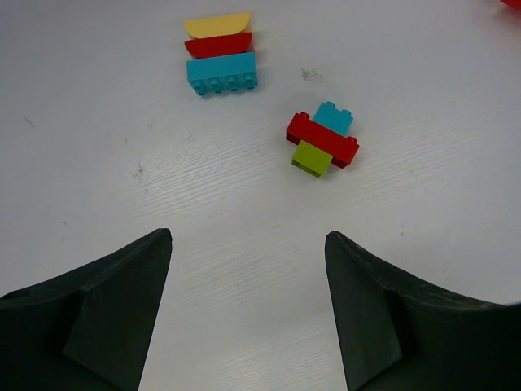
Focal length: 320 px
- the red lego located at (343, 148)/the cyan lego located at (232, 72) closer to jaws: The red lego
- the lime green lego located at (310, 159) depth estimate: 27.7 centimeters
- left or right the lime green lego located at (310, 159): Right
